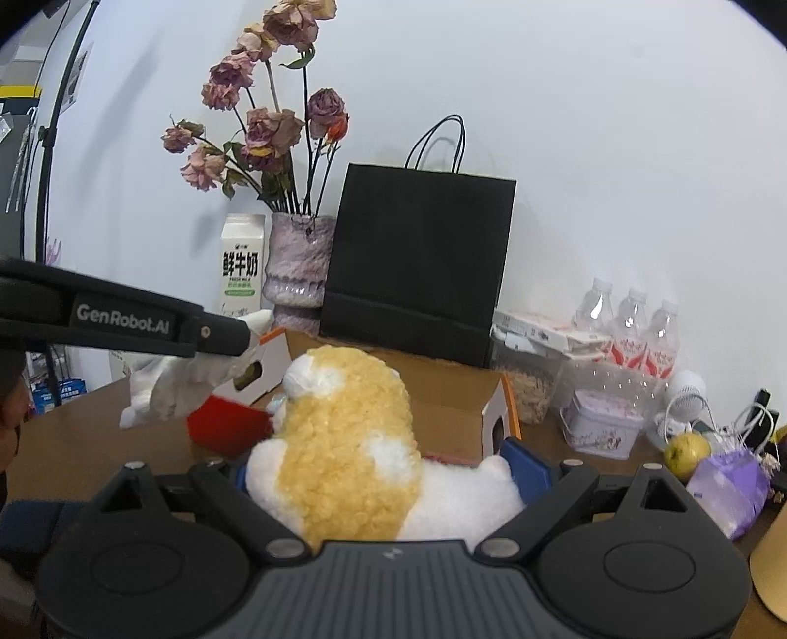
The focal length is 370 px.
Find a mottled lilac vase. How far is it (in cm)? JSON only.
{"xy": [299, 249], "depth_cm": 52.8}
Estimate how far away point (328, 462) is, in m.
0.090
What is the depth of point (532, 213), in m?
0.513
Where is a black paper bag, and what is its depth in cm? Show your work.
Position in the image: (422, 240)
Edges: (402, 350), (433, 171)
Apparent size = sqrt((433 - 402)**2 + (350 - 171)**2) = 182 px
True size ~ 25.5 cm
Depth = focal length * true size / apparent size = 370 * 25.5 / 182 = 51.8 cm
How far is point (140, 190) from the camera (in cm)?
78.8
